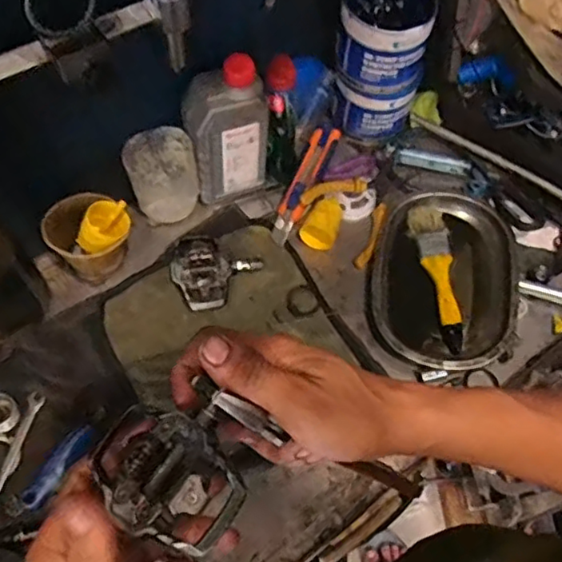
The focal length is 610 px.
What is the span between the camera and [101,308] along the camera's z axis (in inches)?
25.19

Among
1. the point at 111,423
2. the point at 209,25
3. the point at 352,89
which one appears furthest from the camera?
the point at 352,89

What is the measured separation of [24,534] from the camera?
57.9 centimetres

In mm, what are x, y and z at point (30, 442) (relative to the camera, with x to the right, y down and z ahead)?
(-240, 155, 602)

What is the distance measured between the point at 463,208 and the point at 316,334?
230mm

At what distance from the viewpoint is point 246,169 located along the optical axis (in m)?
0.681

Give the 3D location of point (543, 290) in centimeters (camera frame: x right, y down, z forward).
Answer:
(29.1, 1.1, 66.1)

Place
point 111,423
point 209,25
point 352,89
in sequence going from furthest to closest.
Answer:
point 352,89 > point 111,423 > point 209,25

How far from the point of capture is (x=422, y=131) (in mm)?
763

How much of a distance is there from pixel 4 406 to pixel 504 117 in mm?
641

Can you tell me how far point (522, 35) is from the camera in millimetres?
710

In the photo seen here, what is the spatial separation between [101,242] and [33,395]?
16.6cm

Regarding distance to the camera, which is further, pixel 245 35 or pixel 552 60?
pixel 552 60

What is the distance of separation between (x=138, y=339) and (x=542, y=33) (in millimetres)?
596

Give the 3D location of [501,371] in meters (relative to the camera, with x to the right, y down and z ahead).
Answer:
(0.226, 0.093, 0.615)

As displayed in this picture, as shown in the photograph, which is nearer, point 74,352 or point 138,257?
point 74,352

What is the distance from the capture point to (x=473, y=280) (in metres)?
0.675

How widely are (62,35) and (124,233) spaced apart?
193 mm

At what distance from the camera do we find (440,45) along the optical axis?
718 millimetres

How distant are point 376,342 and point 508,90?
35.3 centimetres

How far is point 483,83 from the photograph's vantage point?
29.16 inches

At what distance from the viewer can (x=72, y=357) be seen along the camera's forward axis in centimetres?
62.6

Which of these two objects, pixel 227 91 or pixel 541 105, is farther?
pixel 541 105
